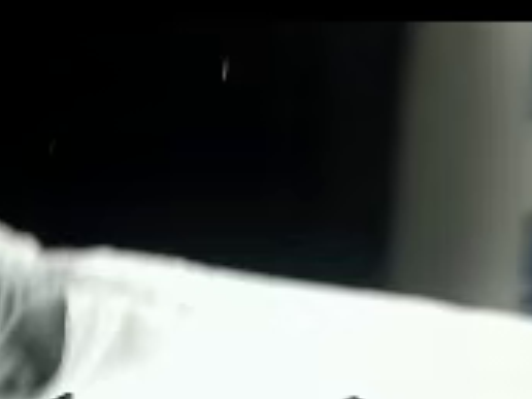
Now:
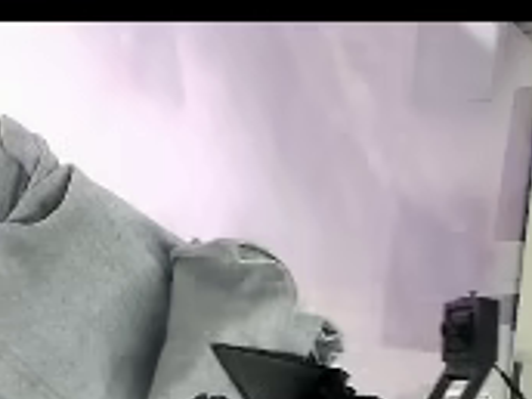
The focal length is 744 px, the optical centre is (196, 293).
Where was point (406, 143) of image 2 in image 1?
out of view
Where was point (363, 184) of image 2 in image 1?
out of view
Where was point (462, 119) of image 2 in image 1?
out of view
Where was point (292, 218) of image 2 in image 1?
out of view
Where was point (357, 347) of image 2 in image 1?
out of view
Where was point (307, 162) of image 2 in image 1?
out of view
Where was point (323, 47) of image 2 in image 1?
out of view
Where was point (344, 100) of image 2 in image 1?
out of view
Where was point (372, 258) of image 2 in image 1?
out of view
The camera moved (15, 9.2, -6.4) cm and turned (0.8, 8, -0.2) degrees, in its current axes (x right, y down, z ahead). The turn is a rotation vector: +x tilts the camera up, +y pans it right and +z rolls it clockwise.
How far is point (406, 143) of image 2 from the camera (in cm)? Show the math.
Same point in image 1: out of view, so can't triangulate
Depth by eye ≈ 79.1 cm
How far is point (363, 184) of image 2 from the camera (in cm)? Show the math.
Same point in image 1: out of view, so can't triangulate
Depth by eye ≈ 73.1 cm
